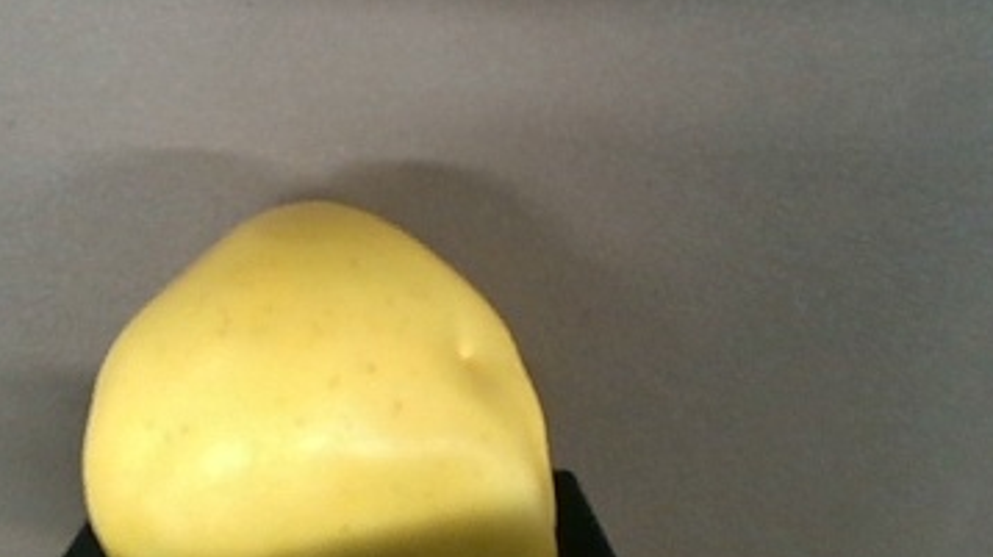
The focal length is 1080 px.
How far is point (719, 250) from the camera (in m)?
0.14
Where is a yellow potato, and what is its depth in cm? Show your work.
Pixel: (320, 469)
Opposite edges: (90, 508), (550, 508)
Size in pixels = 550 - 90 = 460 px
Actual size ~ 5.2 cm
Distance from the camera = focal length * actual size / size in pixels = 1080 * 5.2 / 460 = 12.2 cm
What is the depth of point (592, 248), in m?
0.14
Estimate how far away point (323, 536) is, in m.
0.11
